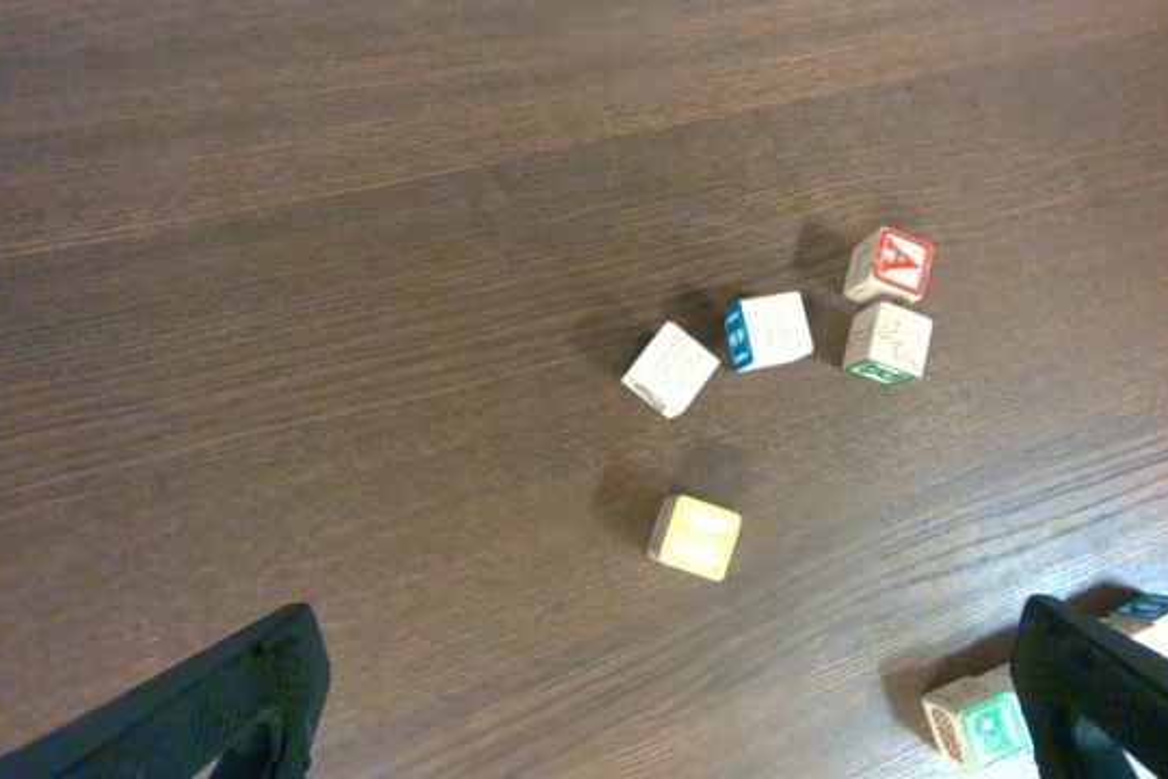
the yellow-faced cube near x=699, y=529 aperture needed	1.4 inches
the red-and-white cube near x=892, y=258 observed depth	13.8 inches
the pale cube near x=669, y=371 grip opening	1.1 inches
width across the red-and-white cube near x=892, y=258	1.5 inches
